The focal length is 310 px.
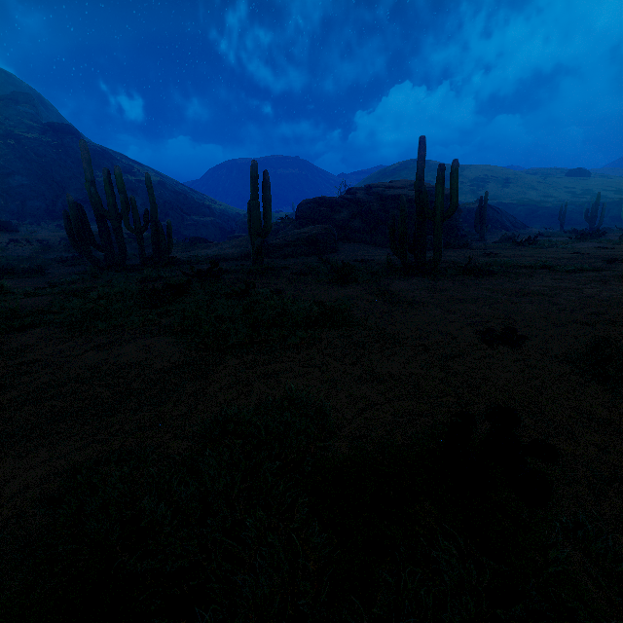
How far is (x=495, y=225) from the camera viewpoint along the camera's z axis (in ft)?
106

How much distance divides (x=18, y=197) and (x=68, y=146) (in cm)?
1604

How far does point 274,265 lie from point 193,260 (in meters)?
6.14

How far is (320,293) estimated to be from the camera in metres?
7.09

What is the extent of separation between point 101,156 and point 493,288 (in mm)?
60357

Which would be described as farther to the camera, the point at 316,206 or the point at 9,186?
the point at 9,186

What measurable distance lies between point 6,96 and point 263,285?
71610mm

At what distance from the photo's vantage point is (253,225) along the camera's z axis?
10250 millimetres

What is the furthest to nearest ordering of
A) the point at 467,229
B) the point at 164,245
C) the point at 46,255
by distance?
the point at 467,229 > the point at 46,255 > the point at 164,245

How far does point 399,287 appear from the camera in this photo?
739 cm

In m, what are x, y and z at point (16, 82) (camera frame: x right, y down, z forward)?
(-60.14, -46.66, 63.41)

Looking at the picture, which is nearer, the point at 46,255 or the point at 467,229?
the point at 46,255

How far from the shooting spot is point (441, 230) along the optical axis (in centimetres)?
905

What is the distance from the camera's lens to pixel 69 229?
1399 centimetres

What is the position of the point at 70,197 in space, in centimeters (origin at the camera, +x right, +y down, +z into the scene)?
(-1022, -485, 1322)

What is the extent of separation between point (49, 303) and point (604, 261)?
15.4 metres

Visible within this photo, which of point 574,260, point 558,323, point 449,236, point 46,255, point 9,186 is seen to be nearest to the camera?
point 558,323

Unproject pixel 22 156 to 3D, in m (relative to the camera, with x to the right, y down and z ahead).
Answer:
(-35.96, -19.35, 38.81)

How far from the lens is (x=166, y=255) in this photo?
13.6 metres

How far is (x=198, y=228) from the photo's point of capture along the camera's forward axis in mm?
43875

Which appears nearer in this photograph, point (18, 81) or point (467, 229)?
point (467, 229)

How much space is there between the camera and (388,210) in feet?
67.9

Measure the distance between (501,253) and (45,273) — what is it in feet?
64.1
